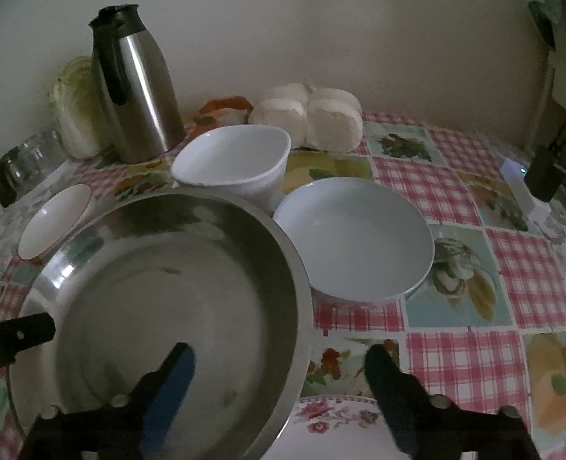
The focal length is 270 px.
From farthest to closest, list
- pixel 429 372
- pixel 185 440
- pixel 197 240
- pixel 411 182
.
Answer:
1. pixel 411 182
2. pixel 197 240
3. pixel 429 372
4. pixel 185 440

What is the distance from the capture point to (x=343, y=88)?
0.474 meters

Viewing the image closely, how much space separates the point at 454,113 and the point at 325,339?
0.547m

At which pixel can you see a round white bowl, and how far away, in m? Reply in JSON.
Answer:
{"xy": [354, 245], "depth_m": 0.206}

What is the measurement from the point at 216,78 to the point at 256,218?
0.443m

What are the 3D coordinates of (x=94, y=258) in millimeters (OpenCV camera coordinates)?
(-166, 18, 195)

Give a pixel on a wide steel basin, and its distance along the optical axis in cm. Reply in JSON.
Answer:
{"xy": [166, 298], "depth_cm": 17.5}

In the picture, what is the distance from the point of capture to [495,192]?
11.65 inches

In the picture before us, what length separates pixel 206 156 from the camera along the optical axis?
0.273 metres

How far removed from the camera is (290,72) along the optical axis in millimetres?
464

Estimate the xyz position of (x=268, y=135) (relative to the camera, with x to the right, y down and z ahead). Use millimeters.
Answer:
(-14, -99, 271)

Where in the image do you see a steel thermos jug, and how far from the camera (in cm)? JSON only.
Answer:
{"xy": [137, 95], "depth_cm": 32.0}

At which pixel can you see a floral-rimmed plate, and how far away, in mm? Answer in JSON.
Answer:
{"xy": [338, 443], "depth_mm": 121}

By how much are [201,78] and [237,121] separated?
0.215 meters

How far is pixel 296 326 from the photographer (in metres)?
0.125

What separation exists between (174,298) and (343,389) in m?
0.132

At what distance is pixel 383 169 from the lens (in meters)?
0.318

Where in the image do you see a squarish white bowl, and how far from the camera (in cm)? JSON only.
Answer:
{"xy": [232, 161], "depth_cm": 26.9}

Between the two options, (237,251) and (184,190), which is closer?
(237,251)

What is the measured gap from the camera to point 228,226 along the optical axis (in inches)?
7.60

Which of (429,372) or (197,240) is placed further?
(197,240)

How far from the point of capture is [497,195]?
0.290m
